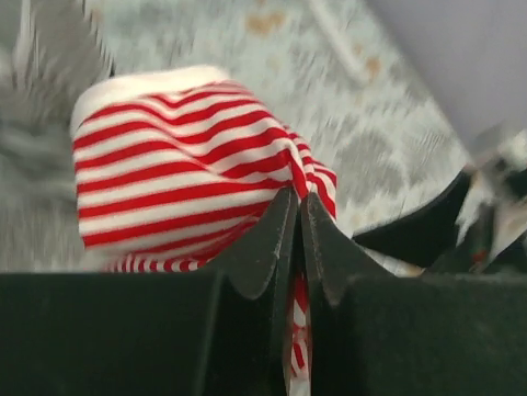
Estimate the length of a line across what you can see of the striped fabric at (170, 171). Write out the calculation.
Physical size ~ 8.0 cm
Endpoints: (77, 183), (312, 155)
Apparent size = sqrt((312 - 77)**2 + (183 - 155)**2) = 237 px
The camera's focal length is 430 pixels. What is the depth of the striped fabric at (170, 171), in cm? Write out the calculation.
Distance from the camera = focal length * physical size / apparent size = 430 * 8.0 / 237 = 14.5 cm
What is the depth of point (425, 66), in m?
0.779
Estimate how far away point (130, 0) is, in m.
0.539
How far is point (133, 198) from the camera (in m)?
0.141
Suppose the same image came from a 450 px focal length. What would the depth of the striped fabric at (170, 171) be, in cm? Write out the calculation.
Distance from the camera = focal length * physical size / apparent size = 450 * 8.0 / 237 = 15.2 cm
